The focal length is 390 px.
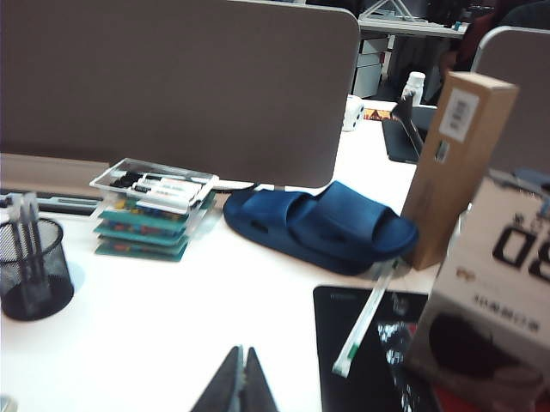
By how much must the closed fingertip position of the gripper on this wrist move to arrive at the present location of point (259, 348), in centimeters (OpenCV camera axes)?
(-1.5, 13.5, 37.5)

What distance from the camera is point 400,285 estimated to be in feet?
1.928

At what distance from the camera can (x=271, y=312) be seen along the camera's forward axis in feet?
1.710

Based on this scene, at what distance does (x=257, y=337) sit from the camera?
483mm

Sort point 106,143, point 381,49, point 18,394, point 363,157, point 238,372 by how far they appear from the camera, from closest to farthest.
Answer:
point 238,372 → point 18,394 → point 106,143 → point 363,157 → point 381,49

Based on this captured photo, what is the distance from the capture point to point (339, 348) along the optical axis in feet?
1.562

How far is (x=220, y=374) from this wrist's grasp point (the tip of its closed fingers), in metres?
0.011

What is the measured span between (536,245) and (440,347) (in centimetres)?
15.3

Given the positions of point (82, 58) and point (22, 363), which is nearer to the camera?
point (22, 363)

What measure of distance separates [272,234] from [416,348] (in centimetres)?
26.9

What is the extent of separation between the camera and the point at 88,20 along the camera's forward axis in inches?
24.49

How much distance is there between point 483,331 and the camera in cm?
37.4

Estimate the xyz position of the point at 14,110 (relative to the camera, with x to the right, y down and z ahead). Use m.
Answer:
(-0.482, -0.171, 0.710)

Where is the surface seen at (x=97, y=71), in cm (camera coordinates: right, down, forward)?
(-30.9, -22.6, 66.5)

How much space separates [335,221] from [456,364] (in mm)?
235

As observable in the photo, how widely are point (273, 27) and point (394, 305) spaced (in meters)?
0.458

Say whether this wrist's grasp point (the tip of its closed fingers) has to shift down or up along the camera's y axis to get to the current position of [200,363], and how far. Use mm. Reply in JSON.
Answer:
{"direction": "down", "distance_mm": 143}

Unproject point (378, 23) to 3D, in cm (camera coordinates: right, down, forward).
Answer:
(87.0, -160.0, 346.5)

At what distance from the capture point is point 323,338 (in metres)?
0.487

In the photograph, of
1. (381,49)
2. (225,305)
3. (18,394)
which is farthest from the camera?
(381,49)

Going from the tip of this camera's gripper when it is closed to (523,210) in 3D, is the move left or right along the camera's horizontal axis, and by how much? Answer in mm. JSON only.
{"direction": "right", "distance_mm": 209}

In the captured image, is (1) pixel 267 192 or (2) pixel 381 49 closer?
(1) pixel 267 192

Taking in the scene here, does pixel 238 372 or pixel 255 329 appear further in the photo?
pixel 255 329

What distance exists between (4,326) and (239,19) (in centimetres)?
53.0

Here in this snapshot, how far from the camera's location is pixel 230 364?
8.9 centimetres

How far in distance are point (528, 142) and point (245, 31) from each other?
1.700 feet

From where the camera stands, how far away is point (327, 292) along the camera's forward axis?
0.556 metres
